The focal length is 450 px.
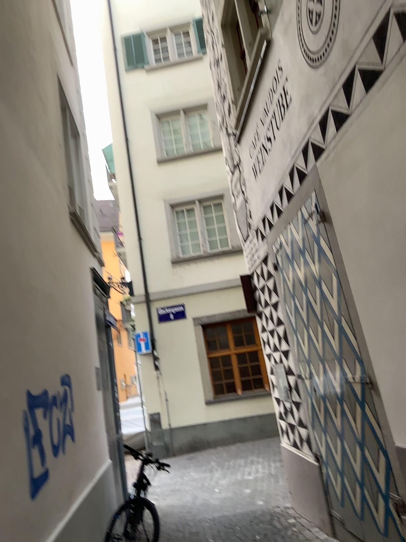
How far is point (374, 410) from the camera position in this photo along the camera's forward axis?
9.43 ft

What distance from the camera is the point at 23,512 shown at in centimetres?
230

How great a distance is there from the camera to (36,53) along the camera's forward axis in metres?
4.53

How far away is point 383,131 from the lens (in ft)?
7.58

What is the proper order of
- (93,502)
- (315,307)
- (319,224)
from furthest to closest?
(93,502) > (315,307) > (319,224)

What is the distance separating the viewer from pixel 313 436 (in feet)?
13.8

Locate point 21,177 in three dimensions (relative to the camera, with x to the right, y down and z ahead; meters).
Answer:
(-1.27, -0.64, 3.15)

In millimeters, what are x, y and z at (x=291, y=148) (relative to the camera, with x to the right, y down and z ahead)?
(692, -952, 3551)

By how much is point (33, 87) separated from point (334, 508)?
4.62 metres

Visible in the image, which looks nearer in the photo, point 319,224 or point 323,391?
point 319,224

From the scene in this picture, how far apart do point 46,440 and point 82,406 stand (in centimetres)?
154

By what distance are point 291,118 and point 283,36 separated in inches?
25.6

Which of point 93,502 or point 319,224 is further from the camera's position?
point 93,502

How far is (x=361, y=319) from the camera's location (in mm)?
2877

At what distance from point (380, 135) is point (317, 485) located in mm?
3481

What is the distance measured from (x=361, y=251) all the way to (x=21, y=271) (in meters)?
2.10

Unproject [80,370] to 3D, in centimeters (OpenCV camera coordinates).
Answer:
(-129, 105, 471)

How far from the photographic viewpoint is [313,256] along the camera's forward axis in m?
3.55

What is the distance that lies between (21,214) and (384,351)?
8.11 feet

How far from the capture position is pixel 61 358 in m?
3.85

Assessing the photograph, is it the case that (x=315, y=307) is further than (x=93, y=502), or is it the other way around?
(x=93, y=502)

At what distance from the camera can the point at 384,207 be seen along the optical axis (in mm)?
2389

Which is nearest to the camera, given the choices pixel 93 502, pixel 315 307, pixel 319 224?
pixel 319 224
